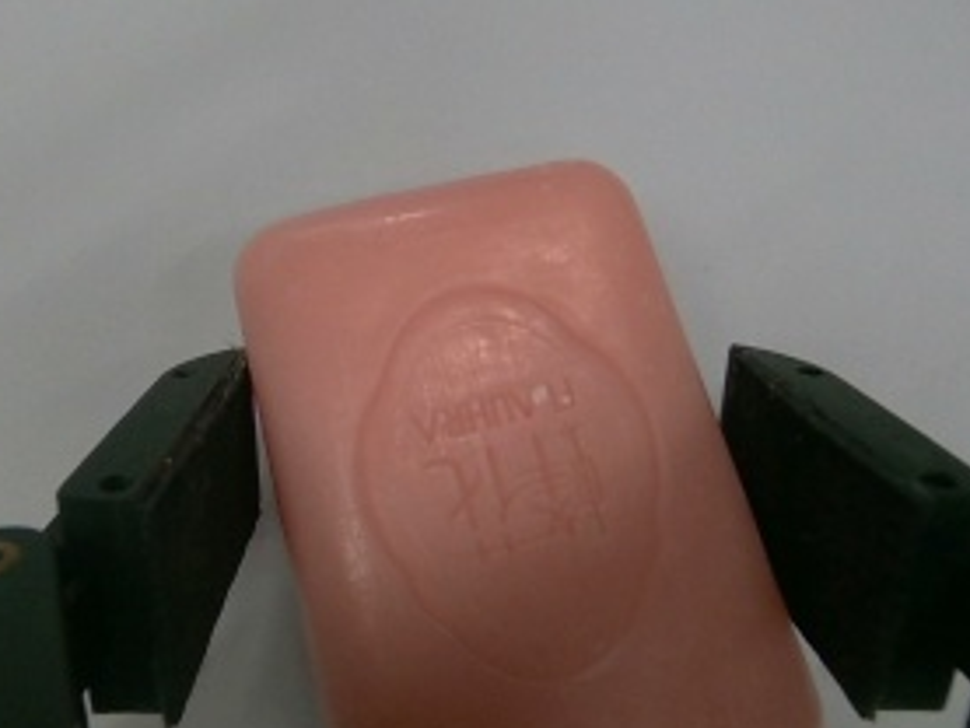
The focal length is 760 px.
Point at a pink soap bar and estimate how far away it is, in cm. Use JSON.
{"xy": [551, 635], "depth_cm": 8.1}
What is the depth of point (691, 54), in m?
0.133
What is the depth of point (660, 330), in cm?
9.1
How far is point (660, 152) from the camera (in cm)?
12.8
